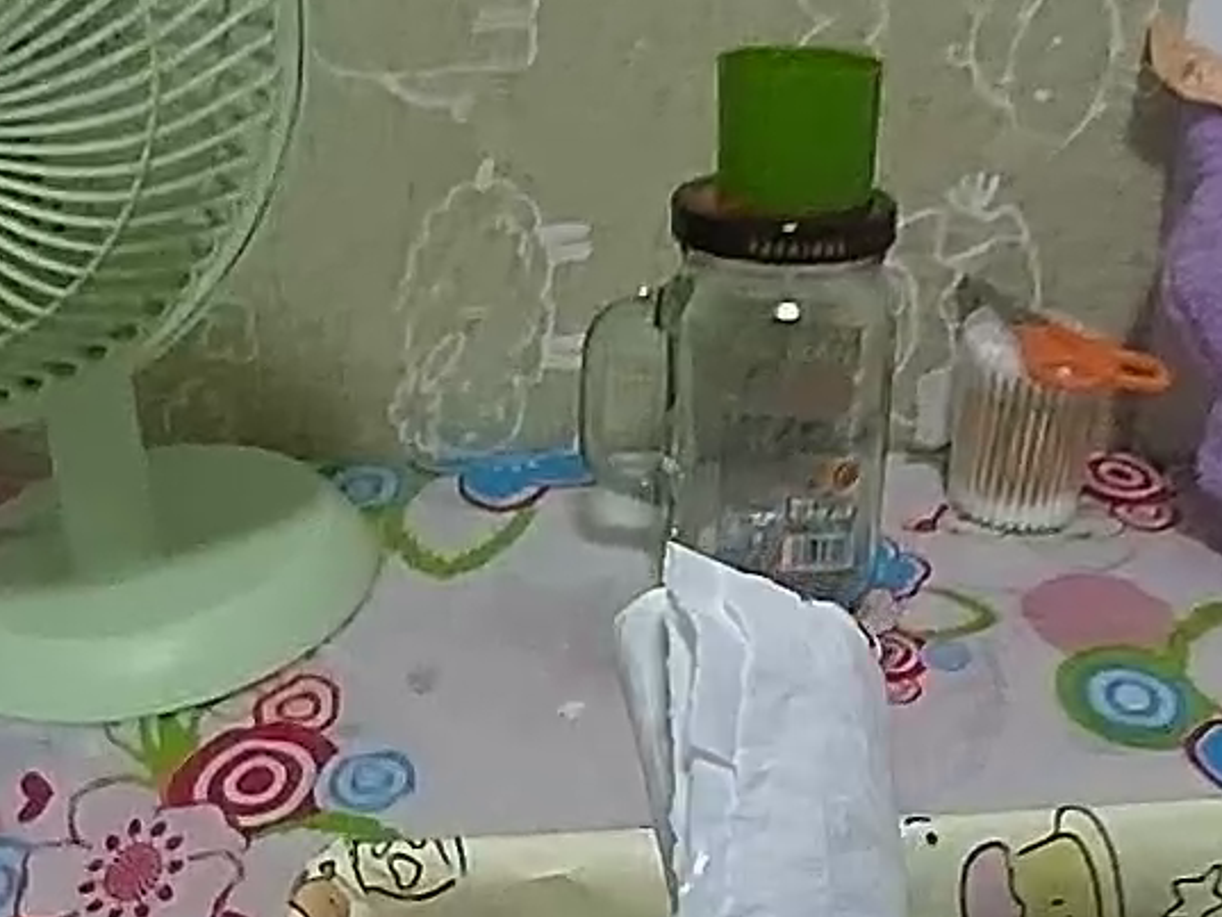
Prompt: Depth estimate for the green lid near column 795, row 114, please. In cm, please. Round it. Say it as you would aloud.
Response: forty centimetres

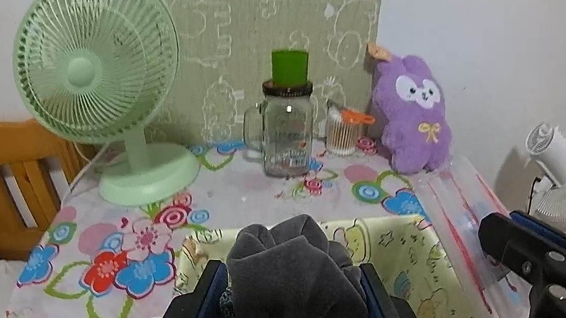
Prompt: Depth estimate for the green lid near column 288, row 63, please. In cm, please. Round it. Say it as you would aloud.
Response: thirty-nine centimetres

